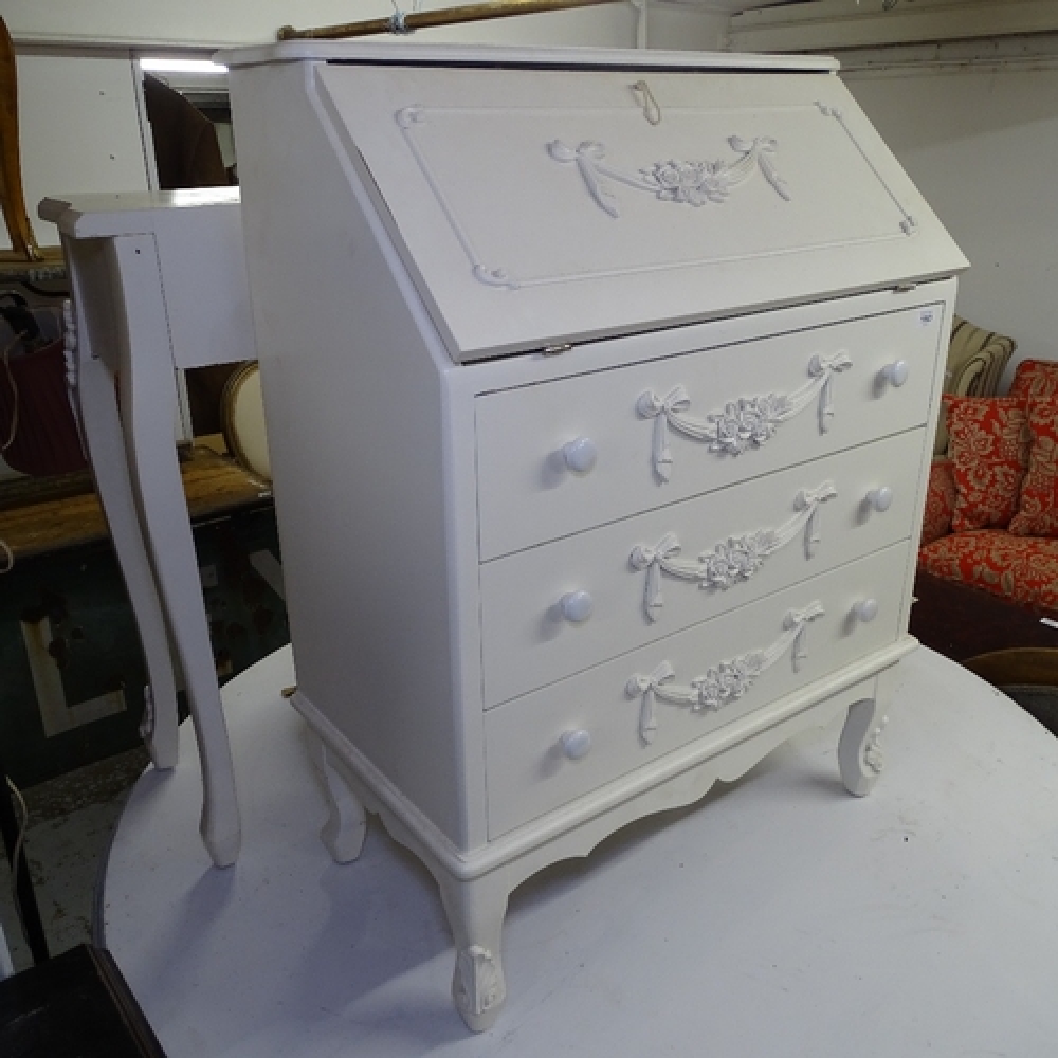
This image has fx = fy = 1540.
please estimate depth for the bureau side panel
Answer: 1.9 m
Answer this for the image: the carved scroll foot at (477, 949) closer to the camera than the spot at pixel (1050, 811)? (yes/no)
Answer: yes
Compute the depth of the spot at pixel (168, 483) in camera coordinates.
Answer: 2.1 m
